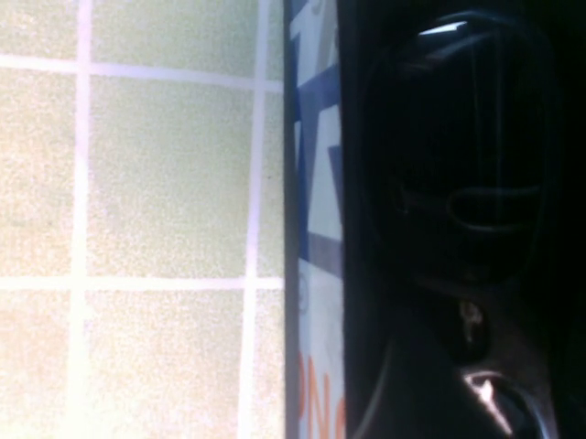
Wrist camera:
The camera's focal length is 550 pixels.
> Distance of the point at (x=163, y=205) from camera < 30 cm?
yes
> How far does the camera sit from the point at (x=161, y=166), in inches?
5.1 in
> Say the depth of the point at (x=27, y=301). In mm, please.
125 mm
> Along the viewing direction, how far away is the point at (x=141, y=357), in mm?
131 mm
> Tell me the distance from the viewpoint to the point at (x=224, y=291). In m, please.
0.135 m
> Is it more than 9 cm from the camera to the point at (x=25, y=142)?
yes
